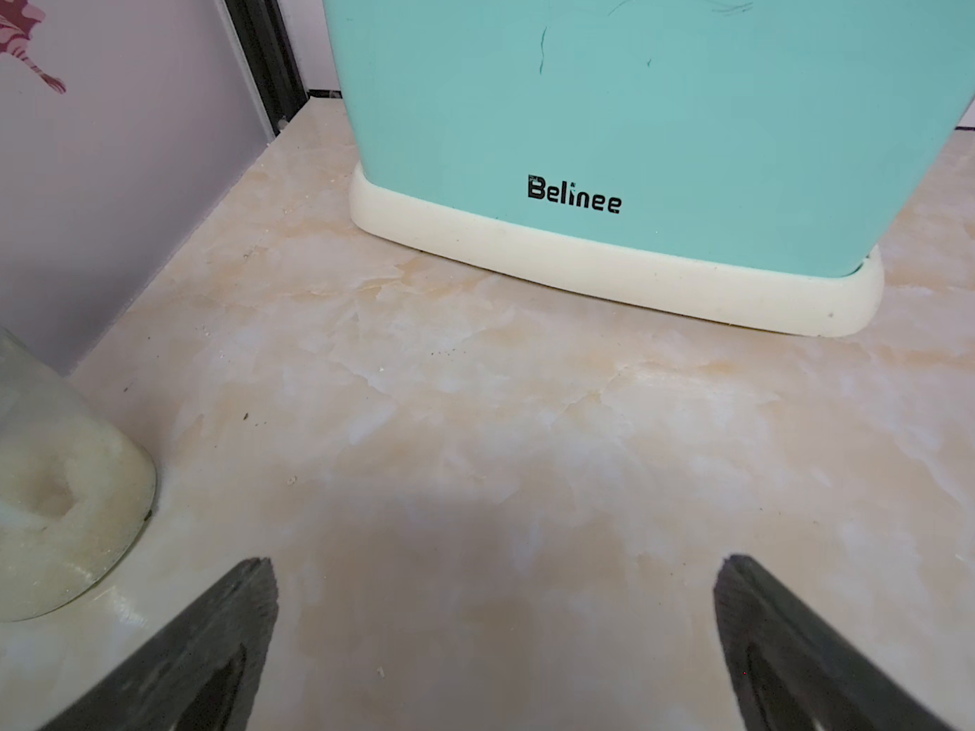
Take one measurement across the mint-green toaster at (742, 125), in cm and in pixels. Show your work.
Real span: about 23.4 cm
Edge pixels: (352, 125), (954, 125)
Apparent span = 954 - 352 = 602 px
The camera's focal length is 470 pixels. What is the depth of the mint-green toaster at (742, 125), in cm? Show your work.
Depth = focal length * real span / apparent span = 470 * 23.4 / 602 = 18.3 cm
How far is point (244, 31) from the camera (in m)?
0.39
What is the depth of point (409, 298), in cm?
25.6
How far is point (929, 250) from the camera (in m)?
0.27
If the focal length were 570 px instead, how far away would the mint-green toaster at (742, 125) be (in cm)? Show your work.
Depth = focal length * real span / apparent span = 570 * 23.4 / 602 = 22.2 cm
